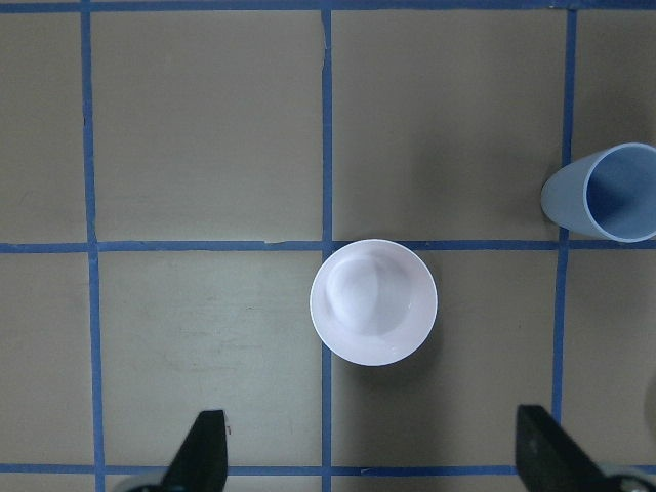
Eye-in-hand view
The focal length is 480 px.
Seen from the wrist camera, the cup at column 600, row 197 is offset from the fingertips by 24.9 cm to the right.
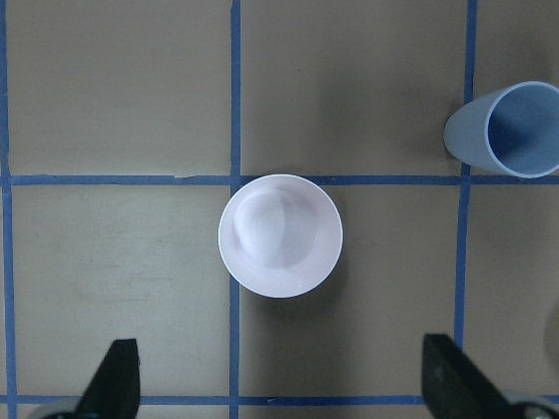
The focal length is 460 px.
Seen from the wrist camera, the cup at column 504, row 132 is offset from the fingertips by 24.8 cm to the right.
